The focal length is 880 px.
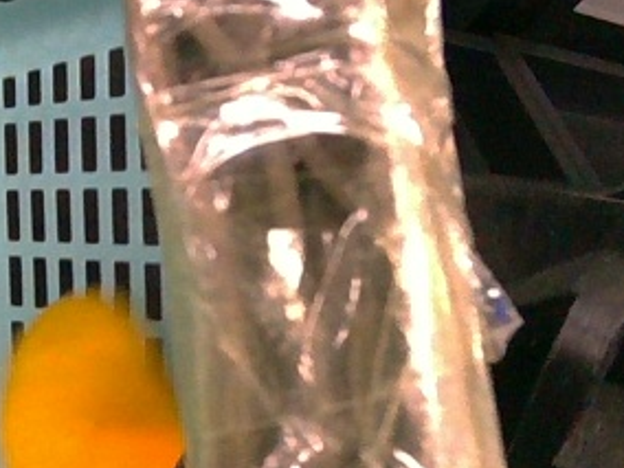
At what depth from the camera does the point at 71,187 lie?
308mm

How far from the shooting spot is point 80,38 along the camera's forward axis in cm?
29.1

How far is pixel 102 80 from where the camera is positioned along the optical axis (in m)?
0.290

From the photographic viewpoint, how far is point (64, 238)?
31.3cm

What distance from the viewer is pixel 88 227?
304mm

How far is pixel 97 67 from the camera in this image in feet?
0.953

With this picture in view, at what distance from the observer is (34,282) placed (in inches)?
12.76

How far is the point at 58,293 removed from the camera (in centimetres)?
31.7
